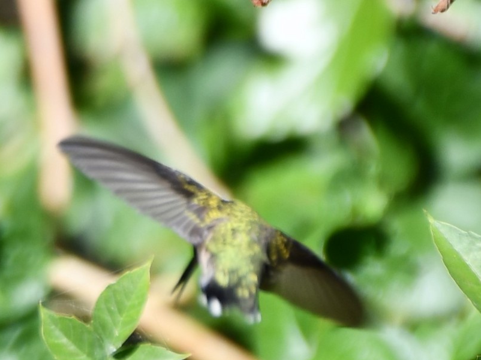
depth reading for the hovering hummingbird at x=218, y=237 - 13.6 in
